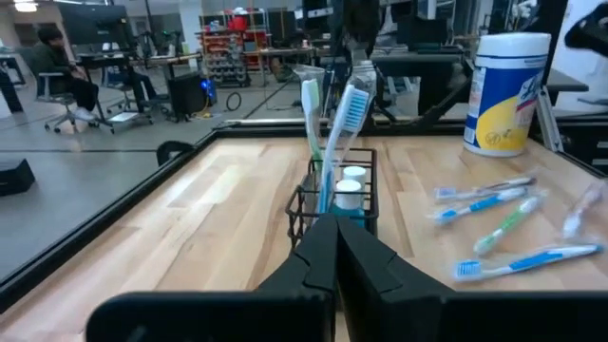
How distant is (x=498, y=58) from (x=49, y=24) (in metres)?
4.548

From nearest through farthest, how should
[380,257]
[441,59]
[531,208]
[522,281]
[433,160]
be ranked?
[380,257]
[522,281]
[531,208]
[433,160]
[441,59]

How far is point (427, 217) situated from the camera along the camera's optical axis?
42.6 centimetres

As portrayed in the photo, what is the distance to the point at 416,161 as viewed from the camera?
0.593 meters

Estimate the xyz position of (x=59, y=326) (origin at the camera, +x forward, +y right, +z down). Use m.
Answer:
(0.308, -0.250, 0.154)

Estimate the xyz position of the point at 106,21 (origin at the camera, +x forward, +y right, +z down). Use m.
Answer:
(3.518, -2.312, -1.768)

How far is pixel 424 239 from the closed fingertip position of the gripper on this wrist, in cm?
31.6

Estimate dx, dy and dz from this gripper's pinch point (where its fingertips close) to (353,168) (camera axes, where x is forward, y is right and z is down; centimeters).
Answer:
(22.7, 4.1, -2.5)

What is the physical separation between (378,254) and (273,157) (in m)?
0.592

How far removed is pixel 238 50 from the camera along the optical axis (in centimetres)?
457.5

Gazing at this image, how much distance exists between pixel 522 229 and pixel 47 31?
4.688 m

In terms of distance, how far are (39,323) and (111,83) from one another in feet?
14.326

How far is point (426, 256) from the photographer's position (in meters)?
0.361

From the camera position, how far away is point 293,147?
696mm

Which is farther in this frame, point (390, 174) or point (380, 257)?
point (390, 174)

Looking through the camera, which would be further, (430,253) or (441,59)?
(441,59)

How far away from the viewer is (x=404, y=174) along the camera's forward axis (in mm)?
546

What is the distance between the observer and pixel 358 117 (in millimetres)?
219

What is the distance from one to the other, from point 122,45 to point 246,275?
4253mm

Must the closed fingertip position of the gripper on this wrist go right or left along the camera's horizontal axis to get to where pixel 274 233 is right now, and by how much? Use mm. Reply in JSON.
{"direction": "left", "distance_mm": 54}

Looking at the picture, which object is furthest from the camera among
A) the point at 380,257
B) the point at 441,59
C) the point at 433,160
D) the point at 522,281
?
the point at 441,59

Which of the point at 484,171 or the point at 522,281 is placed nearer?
the point at 522,281

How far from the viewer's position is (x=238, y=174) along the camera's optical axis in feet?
1.926

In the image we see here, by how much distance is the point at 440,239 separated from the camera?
0.384 meters

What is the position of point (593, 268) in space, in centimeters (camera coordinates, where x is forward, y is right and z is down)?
(32.8, 30.8, 10.1)

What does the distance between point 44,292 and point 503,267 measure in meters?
0.513

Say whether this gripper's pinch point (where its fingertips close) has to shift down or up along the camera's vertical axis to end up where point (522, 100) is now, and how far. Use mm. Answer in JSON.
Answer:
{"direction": "up", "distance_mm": 150}
